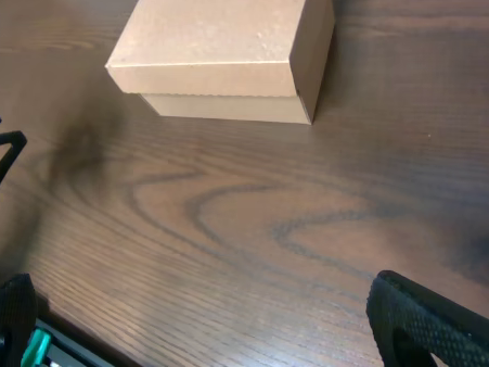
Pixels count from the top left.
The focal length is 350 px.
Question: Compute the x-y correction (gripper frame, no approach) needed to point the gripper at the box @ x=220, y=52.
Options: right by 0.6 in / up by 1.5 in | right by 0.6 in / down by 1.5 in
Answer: right by 0.6 in / up by 1.5 in

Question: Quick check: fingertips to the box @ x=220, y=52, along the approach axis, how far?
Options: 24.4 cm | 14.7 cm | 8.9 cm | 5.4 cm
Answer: 24.4 cm

